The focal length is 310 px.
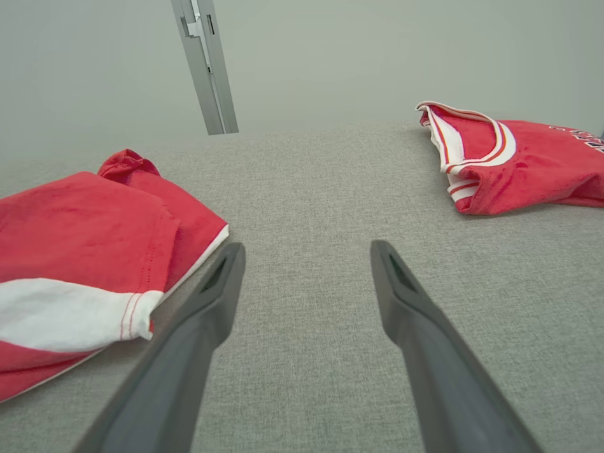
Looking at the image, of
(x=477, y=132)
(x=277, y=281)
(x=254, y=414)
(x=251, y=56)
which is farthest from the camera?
(x=251, y=56)

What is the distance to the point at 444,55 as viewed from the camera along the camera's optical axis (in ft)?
2.23

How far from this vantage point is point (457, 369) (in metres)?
0.07

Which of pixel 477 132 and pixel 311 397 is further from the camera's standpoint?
pixel 477 132

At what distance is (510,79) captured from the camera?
71.5cm

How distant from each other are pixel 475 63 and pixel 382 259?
2.586 ft

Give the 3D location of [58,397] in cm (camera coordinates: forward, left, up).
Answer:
(17.1, 13.9, -9.8)

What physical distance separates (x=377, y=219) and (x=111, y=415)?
0.23 metres

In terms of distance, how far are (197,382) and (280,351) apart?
12.2 centimetres

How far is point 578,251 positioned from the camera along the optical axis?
226 millimetres

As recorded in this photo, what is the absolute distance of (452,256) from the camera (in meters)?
0.23

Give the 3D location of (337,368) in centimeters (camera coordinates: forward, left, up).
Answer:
(17.5, -2.0, -7.9)

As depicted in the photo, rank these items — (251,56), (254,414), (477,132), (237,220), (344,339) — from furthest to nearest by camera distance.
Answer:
(251,56), (477,132), (237,220), (344,339), (254,414)

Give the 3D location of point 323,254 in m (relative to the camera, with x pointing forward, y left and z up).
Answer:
(0.235, -0.015, -0.021)

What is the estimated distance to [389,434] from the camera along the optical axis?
15.4cm

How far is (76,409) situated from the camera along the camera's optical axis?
0.17 metres

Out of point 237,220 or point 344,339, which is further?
point 237,220

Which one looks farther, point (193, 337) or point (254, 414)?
point (254, 414)

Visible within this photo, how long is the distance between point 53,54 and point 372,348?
852mm

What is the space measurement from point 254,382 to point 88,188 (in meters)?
0.19

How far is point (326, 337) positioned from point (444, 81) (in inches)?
28.57

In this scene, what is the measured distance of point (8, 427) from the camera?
0.528 feet

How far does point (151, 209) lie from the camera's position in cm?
22.9
